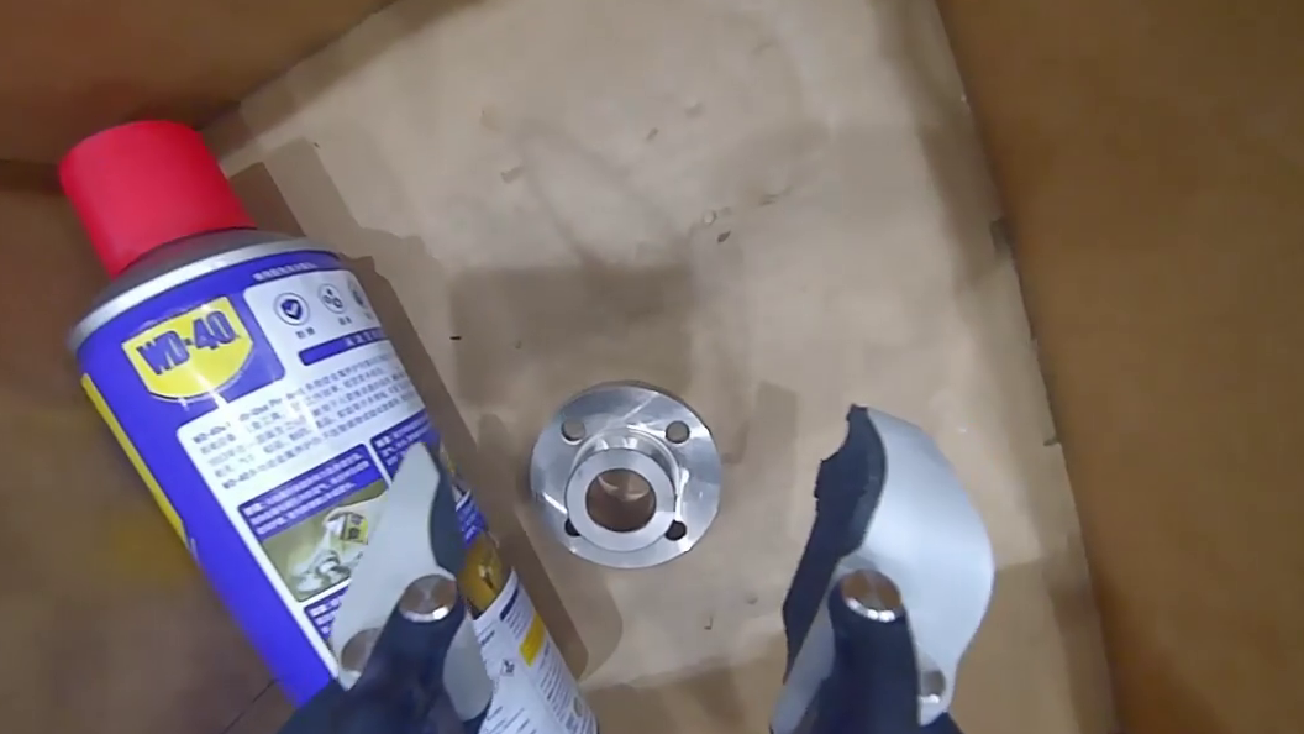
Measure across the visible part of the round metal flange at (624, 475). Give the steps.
Physical size ~ 5.6 cm
Edge pixels: (530, 475), (720, 475)
Size in the image = 720 - 530 = 190 px
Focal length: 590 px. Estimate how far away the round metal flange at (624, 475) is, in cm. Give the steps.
Distance = focal length * physical size / size in the image = 590 * 5.6 / 190 = 17.4 cm
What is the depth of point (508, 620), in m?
0.150
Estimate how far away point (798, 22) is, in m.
0.138
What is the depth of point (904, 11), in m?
0.135
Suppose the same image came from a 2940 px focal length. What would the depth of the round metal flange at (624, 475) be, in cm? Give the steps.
Distance = focal length * physical size / size in the image = 2940 * 5.6 / 190 = 86.7 cm
